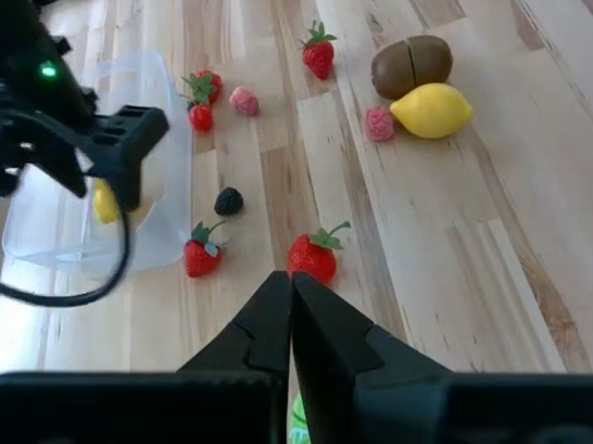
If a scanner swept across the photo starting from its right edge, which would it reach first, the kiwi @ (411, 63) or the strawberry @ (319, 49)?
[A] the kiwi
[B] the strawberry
A
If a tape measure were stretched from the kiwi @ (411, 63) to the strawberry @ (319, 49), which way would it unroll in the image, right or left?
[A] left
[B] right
A
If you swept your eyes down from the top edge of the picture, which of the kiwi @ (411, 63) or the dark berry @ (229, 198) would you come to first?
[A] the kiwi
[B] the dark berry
A
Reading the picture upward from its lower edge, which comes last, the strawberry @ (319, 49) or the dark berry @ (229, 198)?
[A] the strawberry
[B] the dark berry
A
